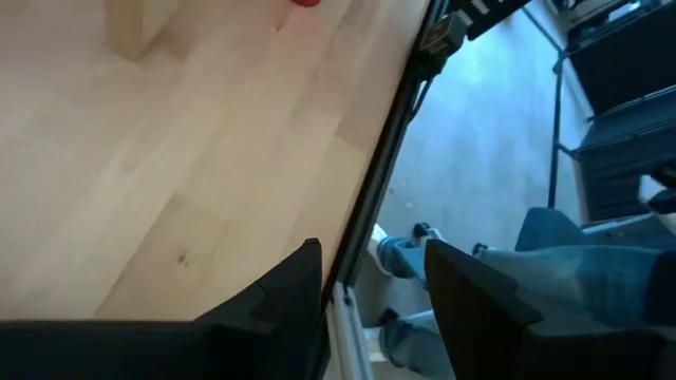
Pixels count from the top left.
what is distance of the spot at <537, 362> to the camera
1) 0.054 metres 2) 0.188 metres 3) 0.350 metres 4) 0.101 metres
1
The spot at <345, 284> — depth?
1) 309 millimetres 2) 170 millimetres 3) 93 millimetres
1
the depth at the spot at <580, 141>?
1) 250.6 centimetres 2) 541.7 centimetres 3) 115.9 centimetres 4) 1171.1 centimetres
1
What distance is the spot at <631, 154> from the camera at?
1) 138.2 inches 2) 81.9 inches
2
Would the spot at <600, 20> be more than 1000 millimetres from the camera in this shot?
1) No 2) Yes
2
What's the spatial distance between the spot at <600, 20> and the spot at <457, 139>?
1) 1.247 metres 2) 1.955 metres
2
